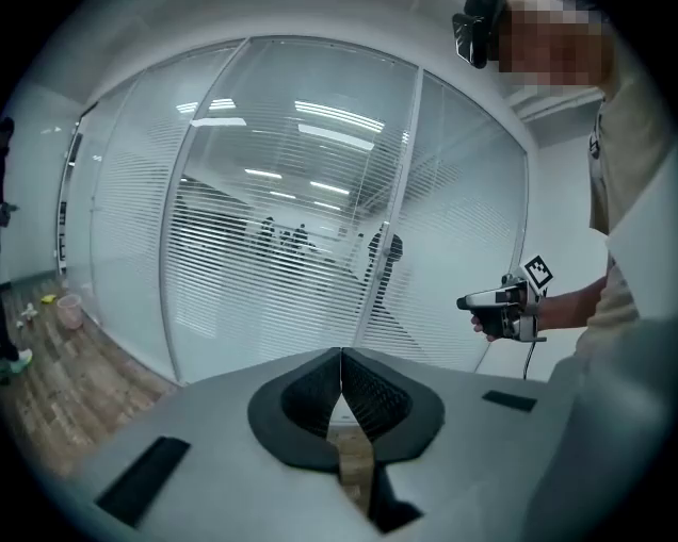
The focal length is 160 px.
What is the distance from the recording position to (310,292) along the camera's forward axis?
2.309 feet

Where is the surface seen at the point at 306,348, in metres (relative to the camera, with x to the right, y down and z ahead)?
(-0.161, 0.389, 0.748)

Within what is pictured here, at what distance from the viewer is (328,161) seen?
24.09 inches

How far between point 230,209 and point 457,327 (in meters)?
1.392

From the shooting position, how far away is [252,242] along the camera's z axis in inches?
25.02

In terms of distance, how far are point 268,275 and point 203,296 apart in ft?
1.227

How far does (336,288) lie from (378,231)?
0.316 m

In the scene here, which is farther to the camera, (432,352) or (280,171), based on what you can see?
(432,352)

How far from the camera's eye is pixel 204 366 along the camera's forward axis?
2.349ft

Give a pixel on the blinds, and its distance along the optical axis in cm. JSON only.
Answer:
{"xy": [276, 264], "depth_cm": 66.5}

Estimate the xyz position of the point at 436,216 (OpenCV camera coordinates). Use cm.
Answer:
(48.9, -27.2, 71.3)

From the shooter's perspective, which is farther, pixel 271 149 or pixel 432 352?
pixel 432 352

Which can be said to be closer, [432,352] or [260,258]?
[260,258]

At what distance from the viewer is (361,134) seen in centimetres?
60.2

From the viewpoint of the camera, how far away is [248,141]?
0.548 m

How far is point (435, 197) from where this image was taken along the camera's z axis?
69.5 cm

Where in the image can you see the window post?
(401,191)

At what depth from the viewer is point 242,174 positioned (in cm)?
57.6

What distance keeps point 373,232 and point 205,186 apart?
2.642ft
